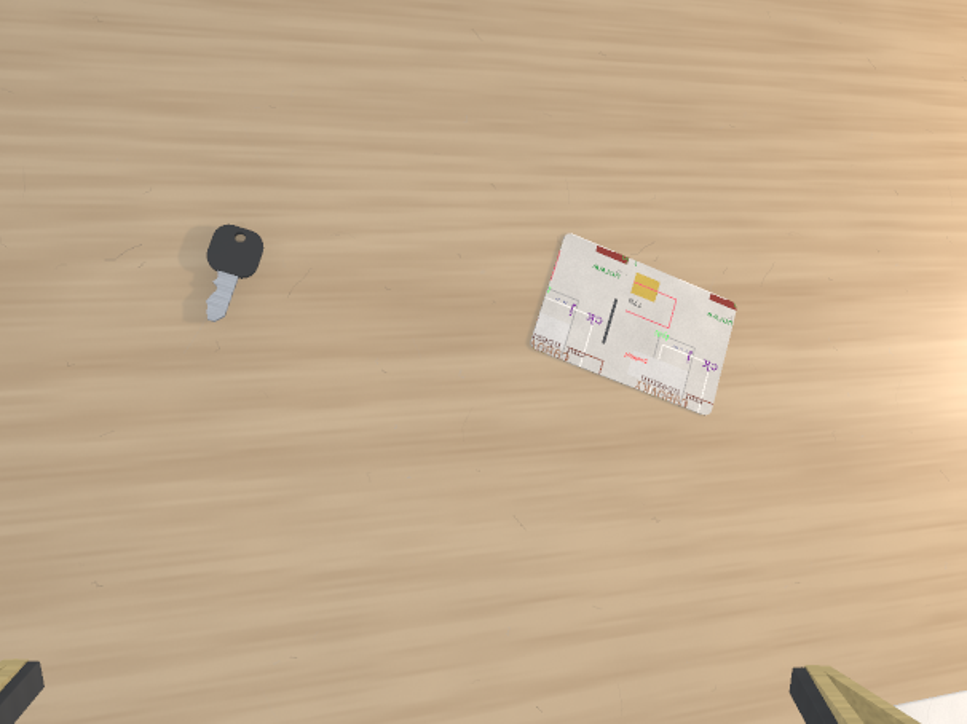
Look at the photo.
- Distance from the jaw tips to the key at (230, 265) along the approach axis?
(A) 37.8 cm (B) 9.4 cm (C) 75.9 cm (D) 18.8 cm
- (D)
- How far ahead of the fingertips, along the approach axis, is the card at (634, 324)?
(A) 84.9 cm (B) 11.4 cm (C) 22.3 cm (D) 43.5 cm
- (C)
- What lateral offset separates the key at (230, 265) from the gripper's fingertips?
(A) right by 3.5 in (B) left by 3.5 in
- (B)
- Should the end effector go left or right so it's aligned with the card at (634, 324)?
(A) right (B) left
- (A)
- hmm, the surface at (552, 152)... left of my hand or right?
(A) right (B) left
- (A)
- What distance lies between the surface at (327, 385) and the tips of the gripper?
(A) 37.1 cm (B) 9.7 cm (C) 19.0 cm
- (C)
